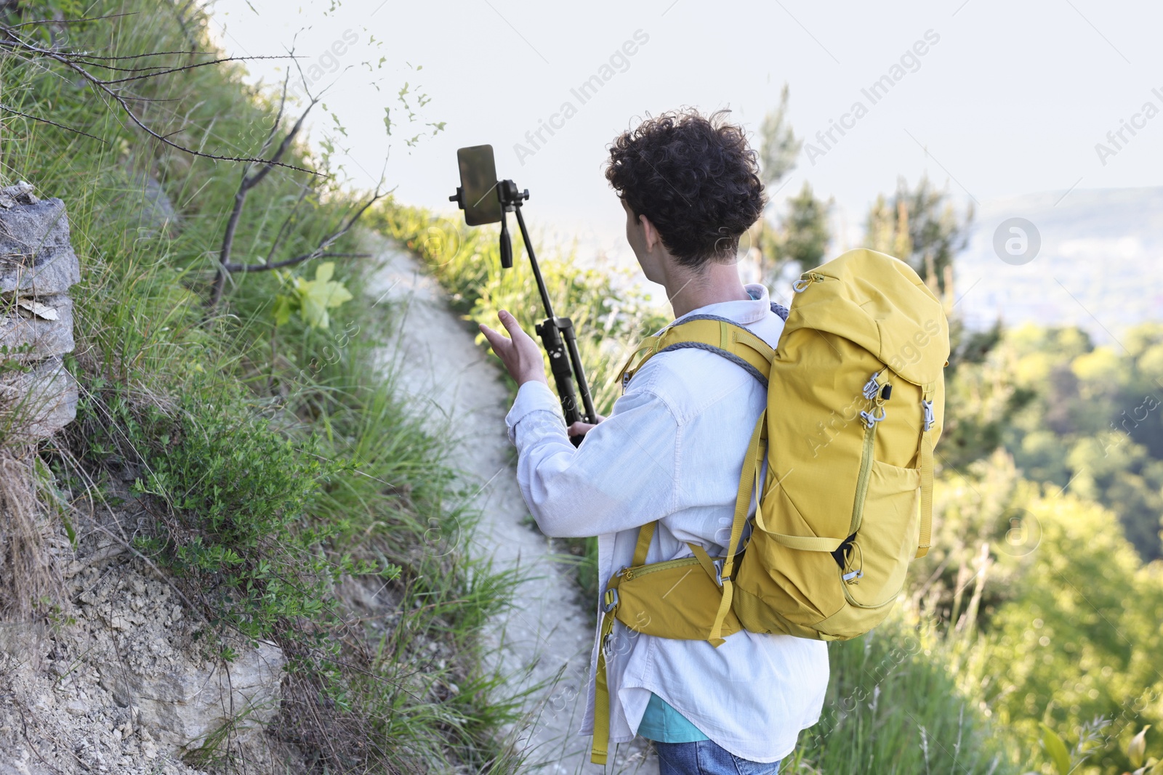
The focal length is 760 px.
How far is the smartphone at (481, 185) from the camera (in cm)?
203.5
